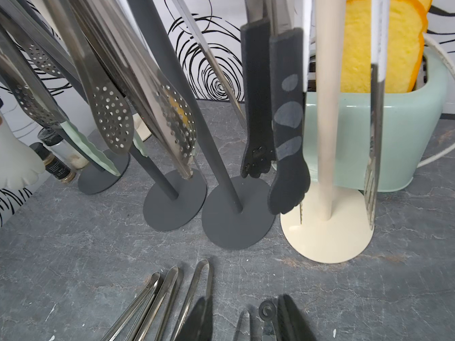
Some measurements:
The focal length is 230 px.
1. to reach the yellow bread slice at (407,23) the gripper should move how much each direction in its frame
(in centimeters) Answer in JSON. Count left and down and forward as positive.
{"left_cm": -16.3, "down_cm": -11.5, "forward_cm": 20.7}
